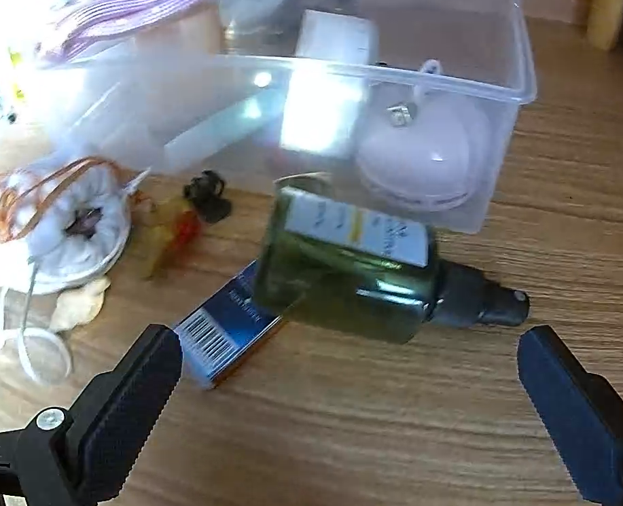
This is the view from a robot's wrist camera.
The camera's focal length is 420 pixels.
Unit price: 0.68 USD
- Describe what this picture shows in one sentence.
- A gripper's two dark jaws reach over a wooden surface holding a green spray bottle, a small blue box, a clear plastic bin and assorted small items.
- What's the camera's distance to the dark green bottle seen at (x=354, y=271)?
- Around 11.6 cm
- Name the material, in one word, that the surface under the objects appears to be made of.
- Wood
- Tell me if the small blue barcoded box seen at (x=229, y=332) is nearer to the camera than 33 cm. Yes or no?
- Yes
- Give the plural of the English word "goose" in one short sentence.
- The plural of "goose" is "geese".
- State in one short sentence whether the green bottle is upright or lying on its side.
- The green bottle is lying on its side.
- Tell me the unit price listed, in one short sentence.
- The unit price is 0.68 USD.
